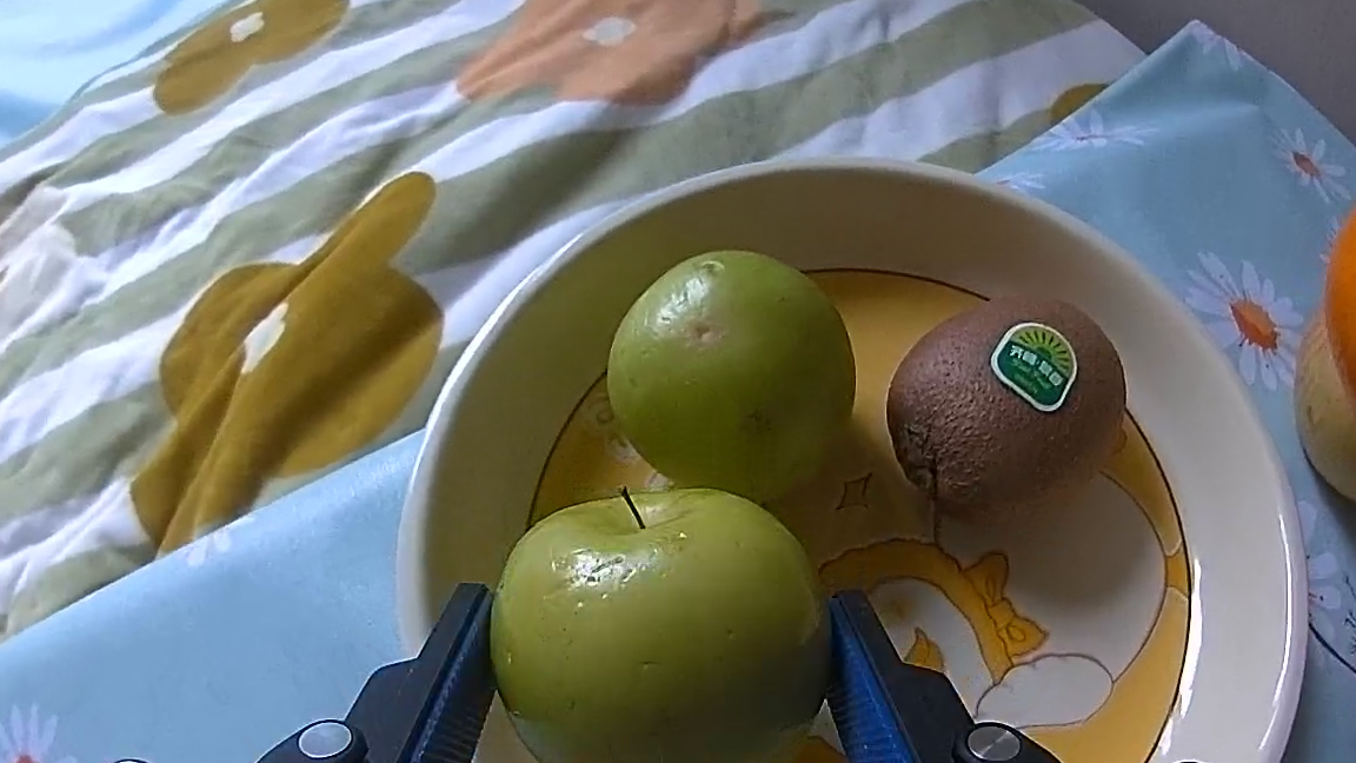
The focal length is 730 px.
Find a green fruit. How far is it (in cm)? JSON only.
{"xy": [729, 363], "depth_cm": 13.2}
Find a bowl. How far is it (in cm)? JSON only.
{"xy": [1135, 618], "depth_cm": 13.9}
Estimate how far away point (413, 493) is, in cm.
13.7
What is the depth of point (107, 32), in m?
0.833
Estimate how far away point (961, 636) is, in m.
0.144
